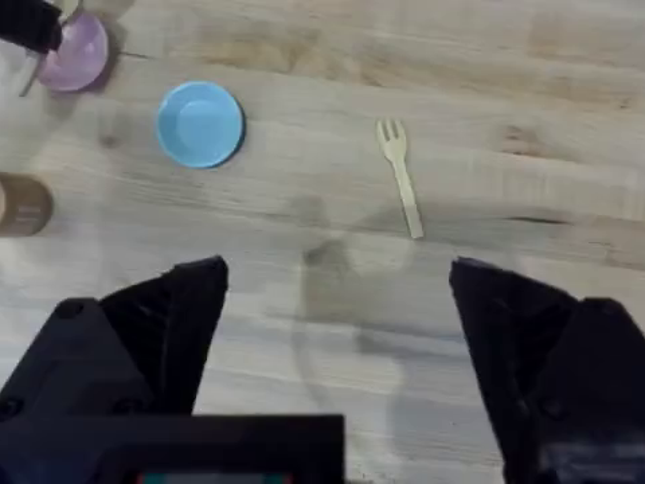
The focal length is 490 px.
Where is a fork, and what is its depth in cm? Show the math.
Position in the image: (401, 171)
Endpoints: (387, 119), (417, 239)
Size in pixels = sqrt((417 - 387)^2 + (239 - 119)^2) = 124 px
Physical size ≈ 11.6 cm
Distance from the camera = focal length * physical size / size in pixels = 490 * 11.6 / 124 = 45.8 cm
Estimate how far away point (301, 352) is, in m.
0.463
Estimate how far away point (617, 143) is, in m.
0.462
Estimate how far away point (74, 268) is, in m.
0.462
